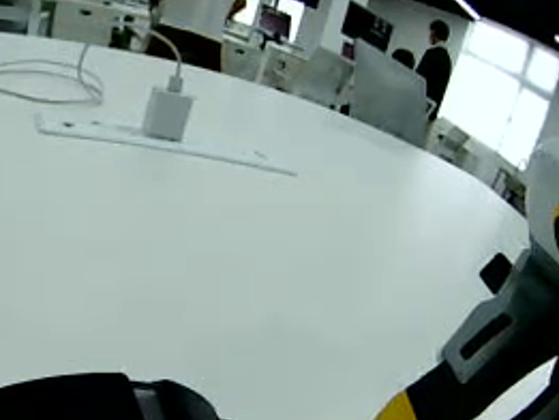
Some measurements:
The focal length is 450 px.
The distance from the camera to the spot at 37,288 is 19.8 cm.
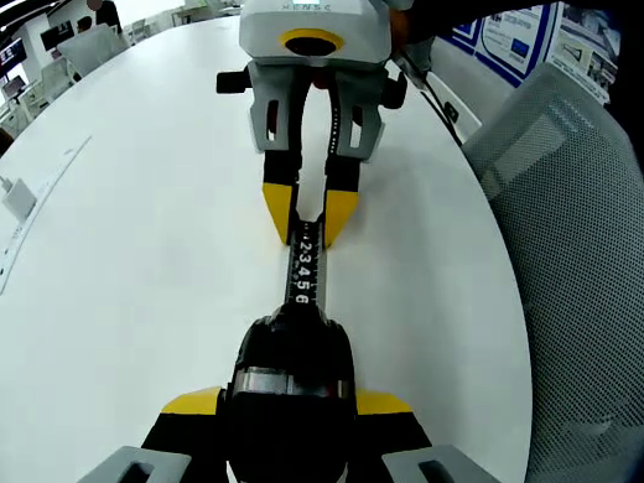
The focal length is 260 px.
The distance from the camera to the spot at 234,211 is 21.3 cm.
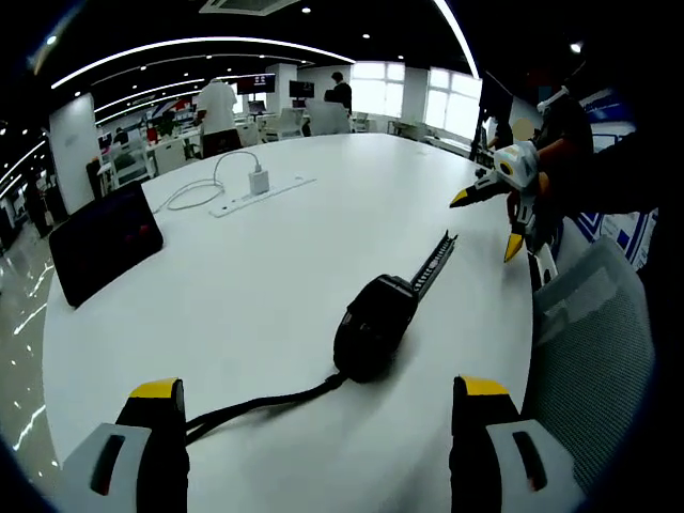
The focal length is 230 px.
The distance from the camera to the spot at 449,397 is 17.8 cm.
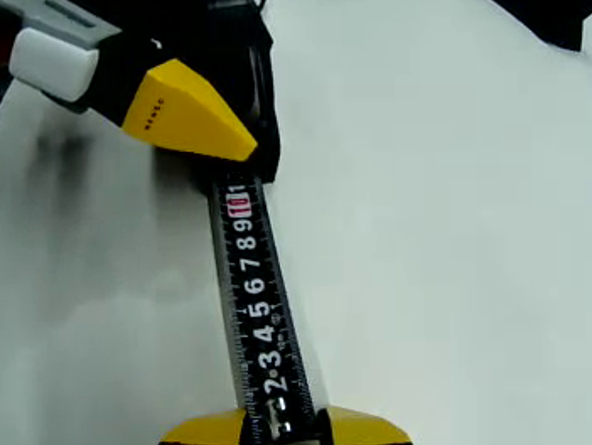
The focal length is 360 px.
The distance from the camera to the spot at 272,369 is 11.4 cm.
